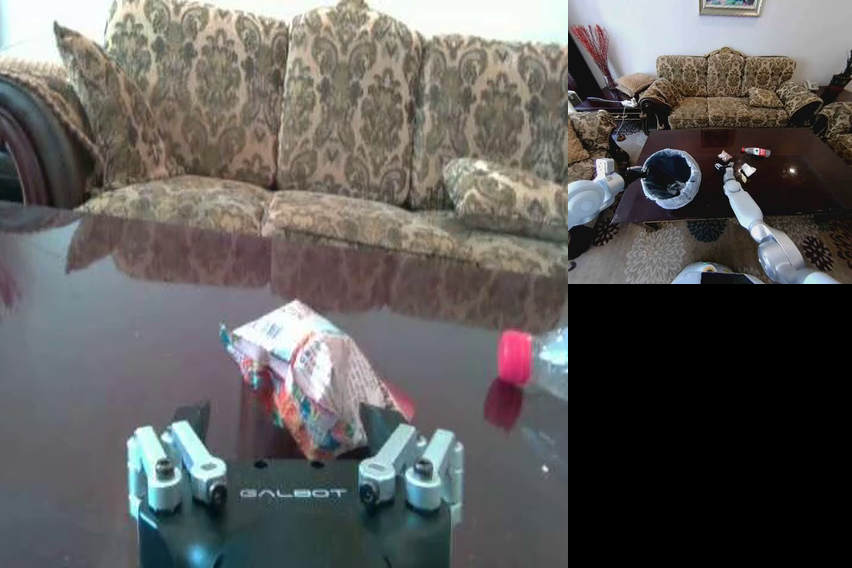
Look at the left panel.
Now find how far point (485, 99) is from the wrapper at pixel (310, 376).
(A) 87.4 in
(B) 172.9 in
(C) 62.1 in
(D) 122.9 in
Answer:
C
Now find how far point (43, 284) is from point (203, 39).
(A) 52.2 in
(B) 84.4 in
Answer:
A
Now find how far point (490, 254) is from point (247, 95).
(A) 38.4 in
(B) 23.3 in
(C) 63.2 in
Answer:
A
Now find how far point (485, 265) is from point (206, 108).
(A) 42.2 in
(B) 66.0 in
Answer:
A
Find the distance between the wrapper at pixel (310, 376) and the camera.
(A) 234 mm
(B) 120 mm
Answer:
A
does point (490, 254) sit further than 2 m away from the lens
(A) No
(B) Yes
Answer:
A
